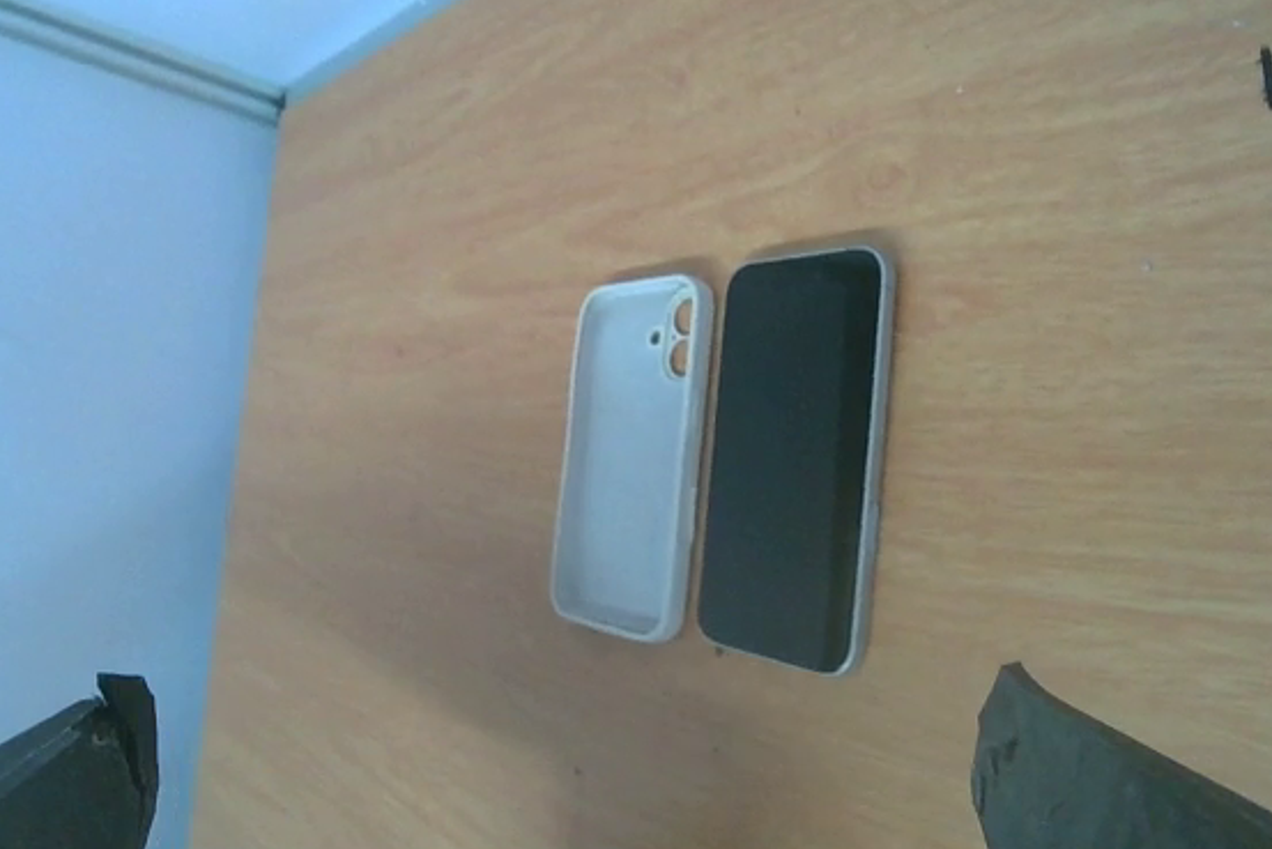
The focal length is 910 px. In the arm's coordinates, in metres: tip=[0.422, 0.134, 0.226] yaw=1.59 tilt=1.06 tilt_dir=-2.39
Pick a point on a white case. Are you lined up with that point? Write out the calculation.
White case: pixel (631, 472)
Where the gripper would land if it went straight down: (1205, 700)
Error right in the picture ≈ -0.198 m
Error up in the picture ≈ 0.090 m
Picture right, in the arm's axes = (cos(yaw), sin(yaw)) = (cos(1.59), sin(1.59)) = (-0.019, 1.000)
Picture up, in the arm's axes = (-sin(yaw), cos(yaw)) = (-1.000, -0.019)
Move = error right × picture right + error up × picture up = -0.198 × (-0.019, 1.000) + 0.090 × (-1.000, -0.019) = (-0.086, -0.200) m
Target = tip + move = (0.422, 0.134) + (-0.086, -0.200) = (0.336, -0.066) m
Length of the move = √((-0.086)² + (-0.200)²) = 0.218 m
Lined up (within 0.02 m)? 0.218 ≥ 0.02, so no
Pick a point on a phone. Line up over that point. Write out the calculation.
Phone: pixel (808, 318)
Where the gripper would land if it went straight down: (1205, 700)
Error right in the picture ≈ -0.099 m
Error up in the picture ≈ 0.129 m
Picture right, in the arm's axes = (cos(yaw), sin(yaw)) = (cos(1.59), sin(1.59)) = (-0.019, 1.000)
Picture up, in the arm's axes = (-sin(yaw), cos(yaw)) = (-1.000, -0.019)
Move = error right × picture right + error up × picture up = -0.099 × (-0.019, 1.000) + 0.129 × (-1.000, -0.019) = (-0.127, -0.101) m
Target = tip + move = (0.422, 0.134) + (-0.127, -0.101) = (0.295, 0.033) m
Length of the move = √((-0.127)² + (-0.101)²) = 0.162 m
Already lined up (within 0.02 m)? 0.162 ≥ 0.02, so no
